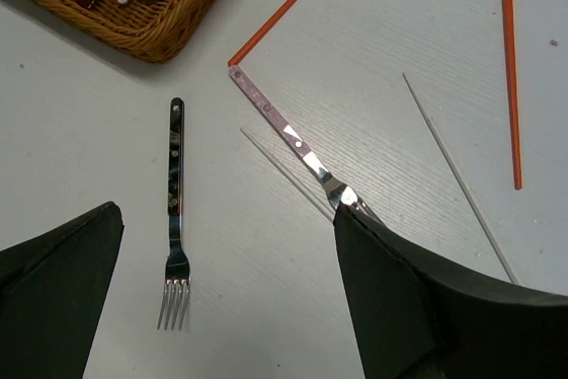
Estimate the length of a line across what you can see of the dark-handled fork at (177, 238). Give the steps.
Real size ≈ 18.3 cm
Edges: (172, 328), (184, 131)
Size in the image = √((184 - 172)² + (328 - 131)²) = 197 px
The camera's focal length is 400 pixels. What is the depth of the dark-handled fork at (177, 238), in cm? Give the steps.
Depth = focal length × real size / size in the image = 400 × 18.3 / 197 = 37.2 cm
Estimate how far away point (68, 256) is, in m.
0.104
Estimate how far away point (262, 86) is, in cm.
38.4
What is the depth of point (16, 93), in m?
0.436
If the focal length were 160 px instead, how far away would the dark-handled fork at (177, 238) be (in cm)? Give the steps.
Depth = focal length × real size / size in the image = 160 × 18.3 / 197 = 14.9 cm
